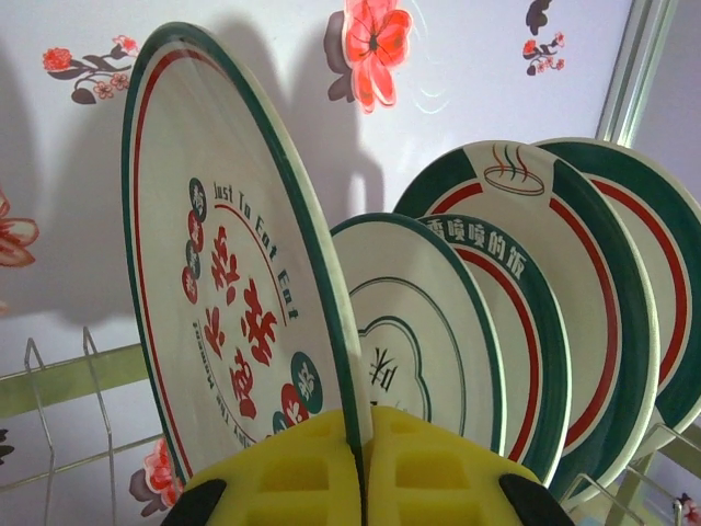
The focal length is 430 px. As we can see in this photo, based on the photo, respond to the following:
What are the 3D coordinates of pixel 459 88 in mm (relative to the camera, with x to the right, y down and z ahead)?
(112, -185, 449)

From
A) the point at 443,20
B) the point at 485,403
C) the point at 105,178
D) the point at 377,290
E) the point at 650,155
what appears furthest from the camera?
the point at 650,155

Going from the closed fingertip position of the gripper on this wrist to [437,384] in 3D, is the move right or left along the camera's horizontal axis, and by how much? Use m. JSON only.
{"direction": "right", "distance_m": 0.035}

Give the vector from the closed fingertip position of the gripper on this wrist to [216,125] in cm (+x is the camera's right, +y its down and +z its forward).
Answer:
(-4.3, -7.8, 3.5)

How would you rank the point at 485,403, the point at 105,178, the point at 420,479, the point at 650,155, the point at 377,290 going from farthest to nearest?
1. the point at 650,155
2. the point at 105,178
3. the point at 377,290
4. the point at 485,403
5. the point at 420,479

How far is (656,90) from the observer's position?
52.8cm

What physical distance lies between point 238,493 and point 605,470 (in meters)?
0.171

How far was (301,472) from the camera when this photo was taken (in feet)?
0.236

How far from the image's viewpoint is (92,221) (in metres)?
0.338

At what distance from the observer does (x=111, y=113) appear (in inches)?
12.47

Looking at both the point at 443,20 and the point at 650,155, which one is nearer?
the point at 443,20

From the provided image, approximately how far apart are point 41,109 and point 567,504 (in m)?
0.395

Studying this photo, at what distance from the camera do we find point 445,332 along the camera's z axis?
186 mm

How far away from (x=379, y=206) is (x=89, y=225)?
0.272m

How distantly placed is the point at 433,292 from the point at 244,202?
0.098 m

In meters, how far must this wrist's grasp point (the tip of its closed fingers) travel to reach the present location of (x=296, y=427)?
0.017

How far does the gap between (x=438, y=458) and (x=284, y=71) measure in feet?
1.176

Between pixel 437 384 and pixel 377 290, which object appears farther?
pixel 377 290

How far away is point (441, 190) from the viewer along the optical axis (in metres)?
0.272

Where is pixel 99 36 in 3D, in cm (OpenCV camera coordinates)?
(-17.9, -15.9, 29.6)

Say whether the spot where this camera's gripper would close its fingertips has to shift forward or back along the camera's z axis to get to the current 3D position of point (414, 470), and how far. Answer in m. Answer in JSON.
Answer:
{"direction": "back", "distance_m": 0.021}

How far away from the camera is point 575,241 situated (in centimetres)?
19.8

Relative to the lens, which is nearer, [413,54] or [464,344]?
[464,344]

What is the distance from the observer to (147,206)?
186mm

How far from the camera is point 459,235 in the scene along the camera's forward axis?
0.765 ft

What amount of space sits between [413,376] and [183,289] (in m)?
0.111

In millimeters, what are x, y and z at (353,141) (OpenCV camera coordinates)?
(0, -119, 418)
